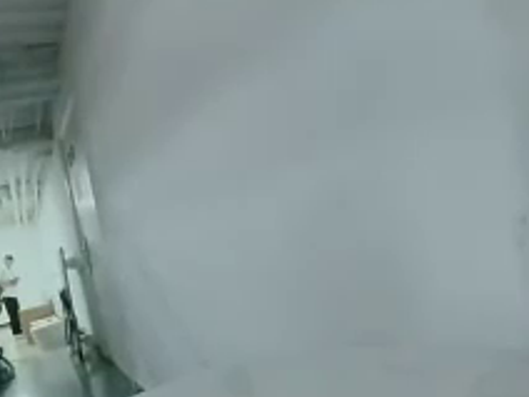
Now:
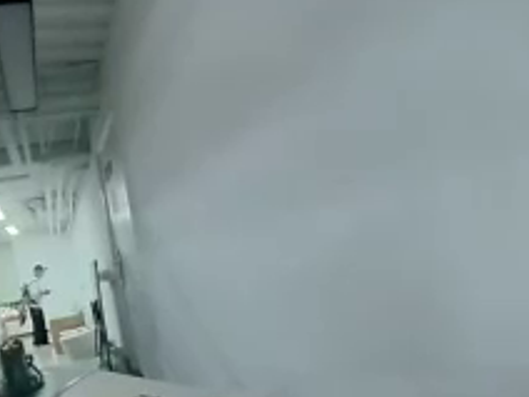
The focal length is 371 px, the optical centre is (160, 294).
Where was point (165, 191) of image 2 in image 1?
[127, 173]
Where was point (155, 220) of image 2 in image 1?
[119, 205]
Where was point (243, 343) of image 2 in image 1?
[208, 324]
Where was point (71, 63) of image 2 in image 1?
[29, 47]
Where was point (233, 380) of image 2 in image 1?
[201, 362]
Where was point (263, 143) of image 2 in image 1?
[219, 119]
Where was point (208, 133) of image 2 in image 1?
[165, 112]
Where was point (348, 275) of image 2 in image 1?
[306, 251]
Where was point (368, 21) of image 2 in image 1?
out of view
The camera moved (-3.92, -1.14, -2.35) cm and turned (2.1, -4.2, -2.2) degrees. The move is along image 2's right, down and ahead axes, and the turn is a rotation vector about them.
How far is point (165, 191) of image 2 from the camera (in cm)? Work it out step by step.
In image 1: (127, 173)
Lens distortion: small
Corrected for the turn = (127, 173) rotated by (-2.1, 4.2, 2.2) degrees = (159, 188)
Shift in x = 159 - 165 = -6 px, too small to triangulate
Depth ≈ 192.0 cm
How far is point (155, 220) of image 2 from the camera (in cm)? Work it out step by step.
In image 1: (119, 205)
Lens distortion: small
Corrected for the turn = (119, 205) rotated by (-2.1, 4.2, 2.2) degrees = (150, 219)
Shift in x = 150 - 155 = -5 px, too small to triangulate
Depth ≈ 219.9 cm
